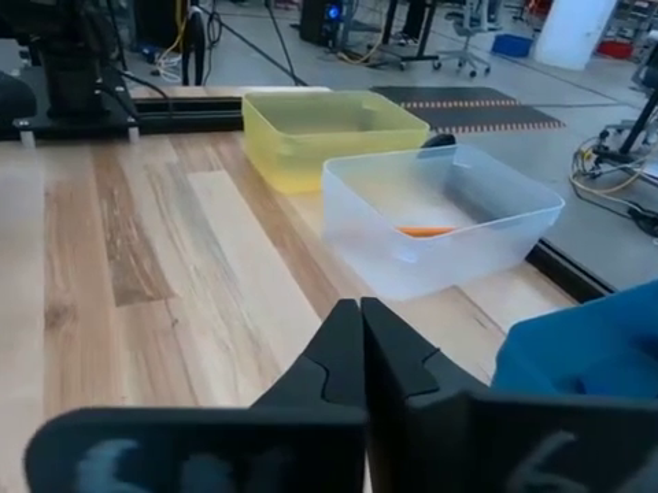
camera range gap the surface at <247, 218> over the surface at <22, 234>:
3.0in
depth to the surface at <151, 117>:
20.7in
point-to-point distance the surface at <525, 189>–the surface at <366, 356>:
15.4in
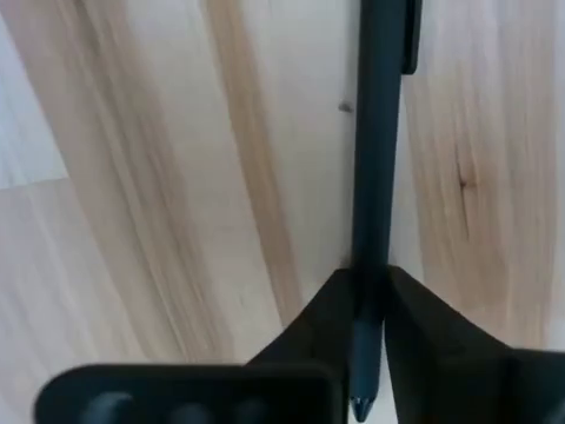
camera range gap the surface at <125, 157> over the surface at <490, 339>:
1.4in
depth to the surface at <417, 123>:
3.4in
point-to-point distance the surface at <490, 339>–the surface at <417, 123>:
2.0in
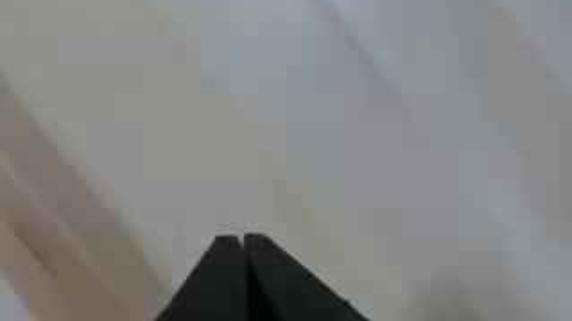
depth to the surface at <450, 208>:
7.8in
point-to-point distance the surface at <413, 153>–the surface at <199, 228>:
2.8in
